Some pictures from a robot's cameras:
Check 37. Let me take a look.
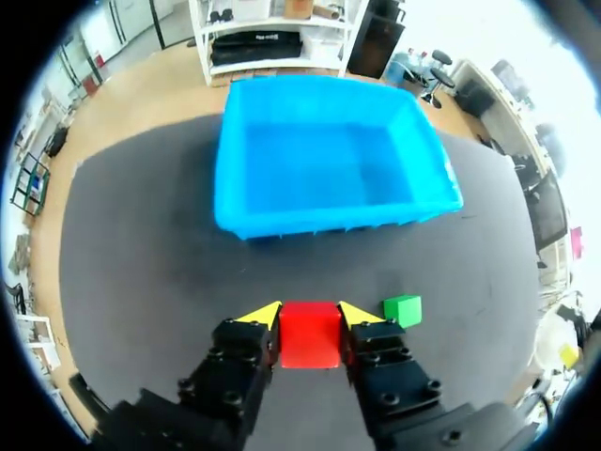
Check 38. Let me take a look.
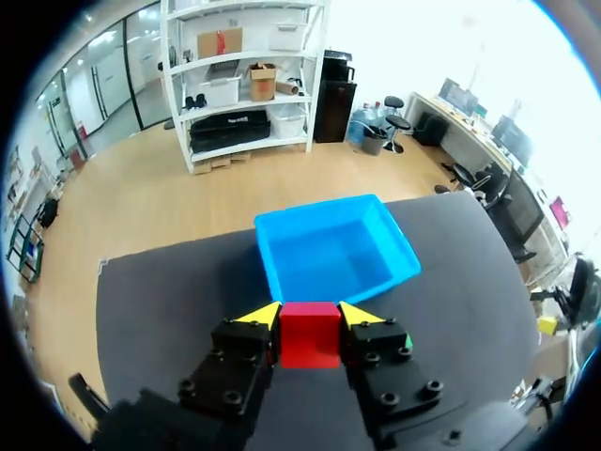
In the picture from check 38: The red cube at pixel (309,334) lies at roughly 10 cm from the camera.
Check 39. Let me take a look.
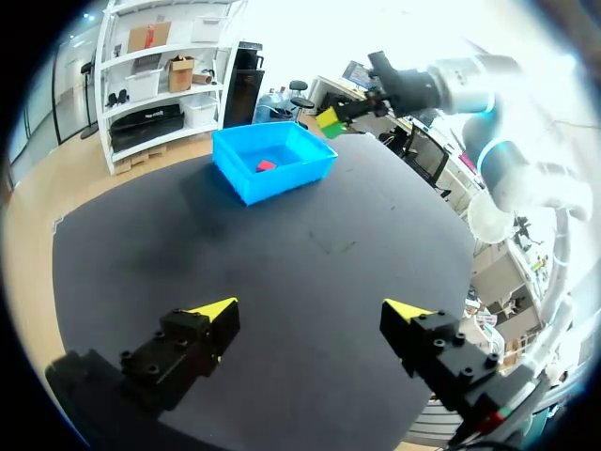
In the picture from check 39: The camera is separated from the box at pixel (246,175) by 29 cm.
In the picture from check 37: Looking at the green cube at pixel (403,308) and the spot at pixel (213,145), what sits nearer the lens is the green cube at pixel (403,308).
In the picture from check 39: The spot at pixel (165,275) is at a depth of 21 cm.
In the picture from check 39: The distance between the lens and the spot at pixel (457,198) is 221 cm.
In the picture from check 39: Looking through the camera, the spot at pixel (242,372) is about 18 cm away.
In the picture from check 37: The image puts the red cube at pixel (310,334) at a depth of 10 cm.
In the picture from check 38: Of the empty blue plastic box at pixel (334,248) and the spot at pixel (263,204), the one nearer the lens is the empty blue plastic box at pixel (334,248).
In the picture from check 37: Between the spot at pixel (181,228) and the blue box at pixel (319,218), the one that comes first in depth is the blue box at pixel (319,218).
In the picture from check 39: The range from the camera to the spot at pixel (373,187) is 52 cm.
